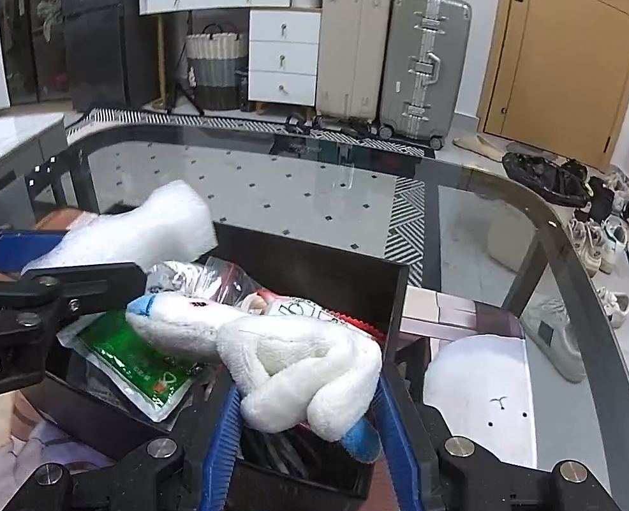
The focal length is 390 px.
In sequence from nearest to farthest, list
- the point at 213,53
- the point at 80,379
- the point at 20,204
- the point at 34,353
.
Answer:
1. the point at 34,353
2. the point at 80,379
3. the point at 20,204
4. the point at 213,53

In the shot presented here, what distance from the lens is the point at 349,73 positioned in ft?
5.473

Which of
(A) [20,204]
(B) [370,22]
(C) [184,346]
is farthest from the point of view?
(B) [370,22]

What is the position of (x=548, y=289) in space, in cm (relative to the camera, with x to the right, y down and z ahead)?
(23.3, 3.1, 34.0)

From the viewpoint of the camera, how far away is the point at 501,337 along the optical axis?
254 mm

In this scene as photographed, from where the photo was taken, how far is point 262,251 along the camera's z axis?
205 mm

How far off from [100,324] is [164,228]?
0.169 ft

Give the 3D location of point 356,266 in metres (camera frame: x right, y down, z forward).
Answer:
(0.021, 0.005, 0.194)

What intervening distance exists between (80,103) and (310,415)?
8.598 feet

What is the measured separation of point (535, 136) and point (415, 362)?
2.372m

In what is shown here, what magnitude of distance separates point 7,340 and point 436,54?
1776 mm

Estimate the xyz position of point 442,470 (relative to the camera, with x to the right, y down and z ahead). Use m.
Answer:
(0.027, 0.044, 0.070)

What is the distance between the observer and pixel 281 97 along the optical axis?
182.3cm

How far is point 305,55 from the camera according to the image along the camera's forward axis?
1666 mm

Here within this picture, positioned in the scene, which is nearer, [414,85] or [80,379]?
[80,379]

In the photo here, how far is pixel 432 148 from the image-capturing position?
1.749m

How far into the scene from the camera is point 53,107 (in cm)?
207.4

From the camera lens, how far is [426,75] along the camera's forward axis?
1.550 meters

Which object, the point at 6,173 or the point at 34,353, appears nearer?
the point at 34,353

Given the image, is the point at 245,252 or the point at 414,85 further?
the point at 414,85

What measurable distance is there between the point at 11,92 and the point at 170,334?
3291 millimetres

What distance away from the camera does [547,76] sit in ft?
5.816

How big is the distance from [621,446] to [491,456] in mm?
246
